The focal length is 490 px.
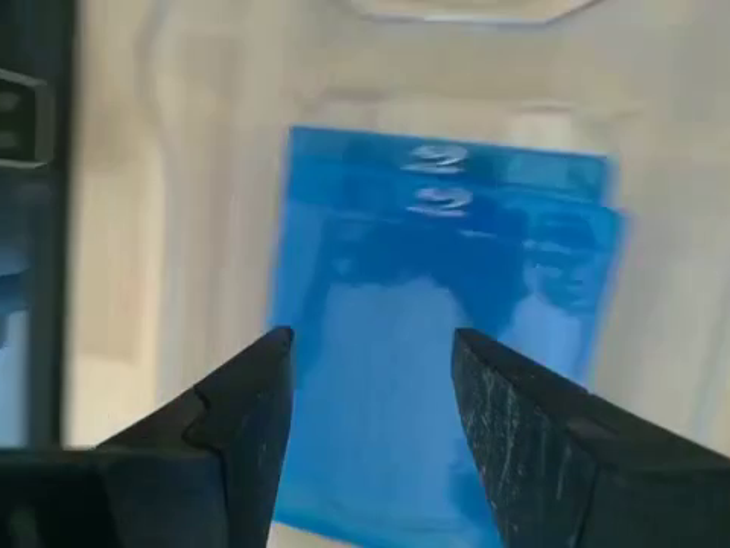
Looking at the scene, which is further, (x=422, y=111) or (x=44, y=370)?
(x=44, y=370)

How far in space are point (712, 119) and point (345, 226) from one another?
0.15 m

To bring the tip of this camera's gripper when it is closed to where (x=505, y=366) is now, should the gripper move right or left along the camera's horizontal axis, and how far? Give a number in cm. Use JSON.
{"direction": "right", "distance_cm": 2.2}

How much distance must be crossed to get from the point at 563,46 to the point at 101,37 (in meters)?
0.22

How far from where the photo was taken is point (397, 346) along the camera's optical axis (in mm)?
223

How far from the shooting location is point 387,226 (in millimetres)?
216

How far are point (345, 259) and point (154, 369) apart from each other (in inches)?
5.26

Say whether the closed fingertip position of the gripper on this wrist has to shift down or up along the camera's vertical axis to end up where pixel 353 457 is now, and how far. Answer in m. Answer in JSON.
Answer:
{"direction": "down", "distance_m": 0.067}

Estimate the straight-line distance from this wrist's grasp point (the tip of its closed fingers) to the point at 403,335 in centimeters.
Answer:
11.3

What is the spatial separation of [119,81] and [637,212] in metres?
0.25

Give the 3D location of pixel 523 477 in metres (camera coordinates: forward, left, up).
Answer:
(0.076, -0.024, -0.030)

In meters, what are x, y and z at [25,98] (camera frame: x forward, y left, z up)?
(0.235, 0.172, 0.089)

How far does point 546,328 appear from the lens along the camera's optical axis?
20.7 centimetres

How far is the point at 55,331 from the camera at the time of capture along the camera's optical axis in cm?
27.6

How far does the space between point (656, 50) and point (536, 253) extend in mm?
93

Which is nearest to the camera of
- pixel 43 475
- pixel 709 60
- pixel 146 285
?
pixel 43 475

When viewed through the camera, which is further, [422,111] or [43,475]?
[422,111]

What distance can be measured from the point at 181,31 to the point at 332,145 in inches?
3.86

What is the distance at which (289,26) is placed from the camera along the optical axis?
8.92 inches

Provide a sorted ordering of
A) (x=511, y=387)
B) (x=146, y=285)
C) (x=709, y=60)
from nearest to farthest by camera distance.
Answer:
(x=511, y=387)
(x=709, y=60)
(x=146, y=285)

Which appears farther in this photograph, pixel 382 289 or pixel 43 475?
pixel 382 289

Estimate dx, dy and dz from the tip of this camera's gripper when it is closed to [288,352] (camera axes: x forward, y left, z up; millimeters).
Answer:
(-13, 18, 3)

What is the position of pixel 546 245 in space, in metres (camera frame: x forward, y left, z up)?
(0.204, -0.072, 0.011)

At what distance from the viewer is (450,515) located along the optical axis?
0.23m

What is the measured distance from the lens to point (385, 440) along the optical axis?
0.23 meters

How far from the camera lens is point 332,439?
0.23m

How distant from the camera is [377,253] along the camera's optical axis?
0.22 meters
